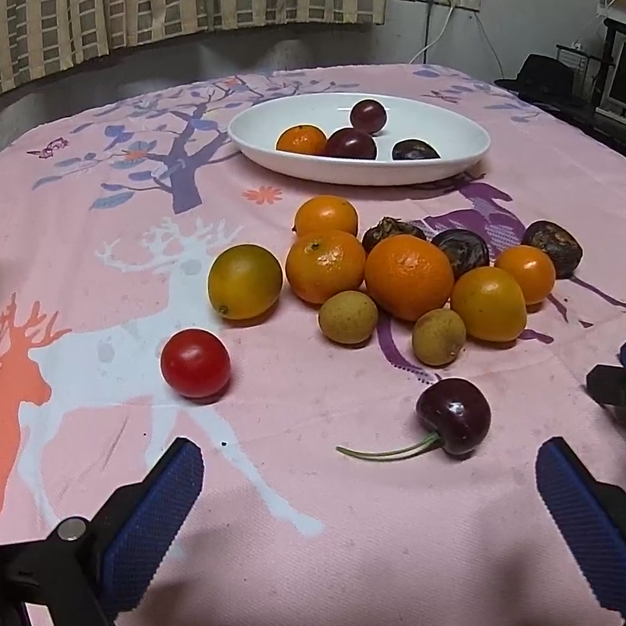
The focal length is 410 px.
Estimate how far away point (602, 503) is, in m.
0.075
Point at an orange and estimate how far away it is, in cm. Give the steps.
Location: (409, 273)
Edge pixels: (369, 253), (447, 300)
Apparent size = √((447 − 369)² + (300 − 253)²) = 91 px
True size ≈ 4.4 cm
Depth = focal length × true size / apparent size = 410 × 4.4 / 91 = 19.8 cm
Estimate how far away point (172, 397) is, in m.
0.169
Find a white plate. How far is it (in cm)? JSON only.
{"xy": [461, 142], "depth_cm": 39.7}
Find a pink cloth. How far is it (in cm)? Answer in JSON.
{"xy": [334, 606], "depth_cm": 11.3}
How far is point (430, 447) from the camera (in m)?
0.162
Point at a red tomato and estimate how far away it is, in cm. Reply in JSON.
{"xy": [197, 367], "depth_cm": 16.1}
